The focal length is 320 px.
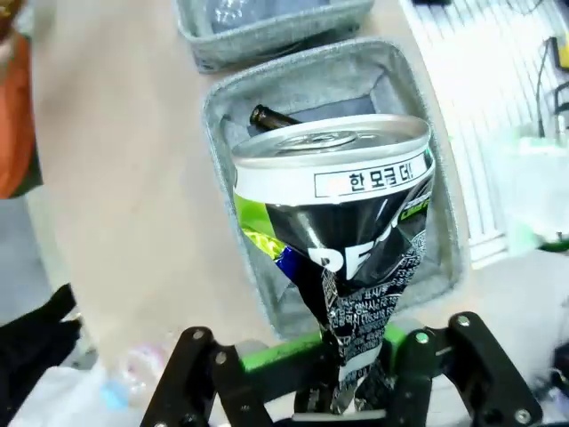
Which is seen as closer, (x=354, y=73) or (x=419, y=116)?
(x=419, y=116)

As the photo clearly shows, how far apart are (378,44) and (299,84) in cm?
10.8

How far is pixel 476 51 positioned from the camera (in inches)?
18.60

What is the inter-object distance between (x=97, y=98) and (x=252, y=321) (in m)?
0.40

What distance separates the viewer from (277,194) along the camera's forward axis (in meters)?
0.08

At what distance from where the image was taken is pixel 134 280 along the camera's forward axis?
16.92 inches

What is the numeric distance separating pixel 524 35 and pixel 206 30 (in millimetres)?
620

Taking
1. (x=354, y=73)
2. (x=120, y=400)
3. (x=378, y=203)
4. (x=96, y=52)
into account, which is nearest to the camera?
(x=378, y=203)

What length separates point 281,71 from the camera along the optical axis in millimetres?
312

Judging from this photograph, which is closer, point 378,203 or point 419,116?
point 378,203

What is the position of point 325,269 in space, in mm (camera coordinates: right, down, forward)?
(11, 14, 86)

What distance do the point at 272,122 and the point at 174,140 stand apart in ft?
0.47

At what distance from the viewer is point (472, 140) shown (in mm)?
496

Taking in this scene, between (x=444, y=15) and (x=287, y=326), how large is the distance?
60.1cm

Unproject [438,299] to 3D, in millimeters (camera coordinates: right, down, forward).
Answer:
(165, 86, 311)

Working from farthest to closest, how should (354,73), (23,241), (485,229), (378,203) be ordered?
1. (23,241)
2. (485,229)
3. (354,73)
4. (378,203)

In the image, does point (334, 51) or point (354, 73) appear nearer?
point (334, 51)

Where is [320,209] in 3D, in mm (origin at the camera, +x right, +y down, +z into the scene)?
(9, -2, 80)

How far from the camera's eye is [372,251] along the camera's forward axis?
8.4 centimetres

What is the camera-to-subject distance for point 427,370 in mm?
83

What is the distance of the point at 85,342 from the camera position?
4.436ft

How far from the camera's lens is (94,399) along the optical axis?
41.5 cm

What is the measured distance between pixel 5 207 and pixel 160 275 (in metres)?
1.77
